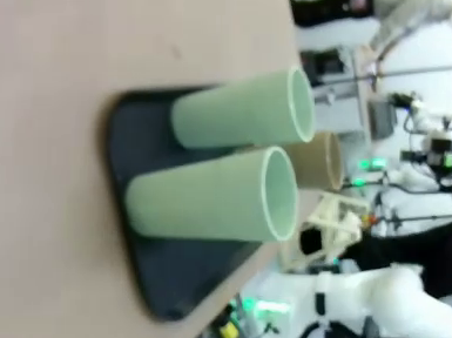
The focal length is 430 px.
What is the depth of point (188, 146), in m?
0.53
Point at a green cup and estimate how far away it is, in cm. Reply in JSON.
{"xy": [262, 109], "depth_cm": 44.8}
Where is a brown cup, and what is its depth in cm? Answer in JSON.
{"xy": [317, 159], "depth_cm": 57.4}
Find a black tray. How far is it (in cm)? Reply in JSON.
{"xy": [179, 272], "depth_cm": 50.5}
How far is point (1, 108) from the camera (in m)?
0.29
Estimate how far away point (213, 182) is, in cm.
38.0
